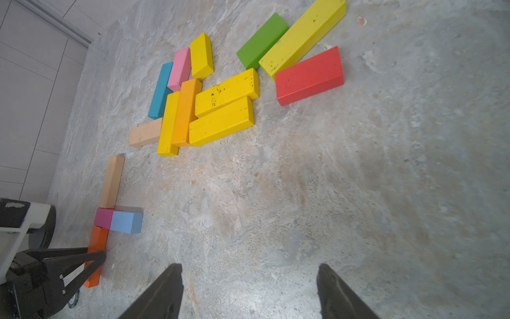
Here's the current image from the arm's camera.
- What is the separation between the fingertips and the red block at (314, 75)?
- 0.163 m.
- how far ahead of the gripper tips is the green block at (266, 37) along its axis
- 0.187 m.
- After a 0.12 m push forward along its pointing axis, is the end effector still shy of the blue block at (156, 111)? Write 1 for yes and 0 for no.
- 1
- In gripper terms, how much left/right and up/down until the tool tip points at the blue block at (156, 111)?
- Left: 0.151 m, up: 0.036 m.
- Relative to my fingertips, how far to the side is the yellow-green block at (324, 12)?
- Right: 0.075 m.
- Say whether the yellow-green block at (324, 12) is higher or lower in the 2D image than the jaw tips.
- Higher.
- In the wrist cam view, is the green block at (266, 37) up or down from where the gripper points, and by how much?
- Up: 0.123 m.
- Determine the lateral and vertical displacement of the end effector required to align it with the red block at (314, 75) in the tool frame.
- Right: 0.062 m, up: 0.086 m.
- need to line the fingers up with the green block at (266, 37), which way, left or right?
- Right.
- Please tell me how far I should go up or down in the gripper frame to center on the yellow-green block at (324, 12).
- Up: 0.138 m.
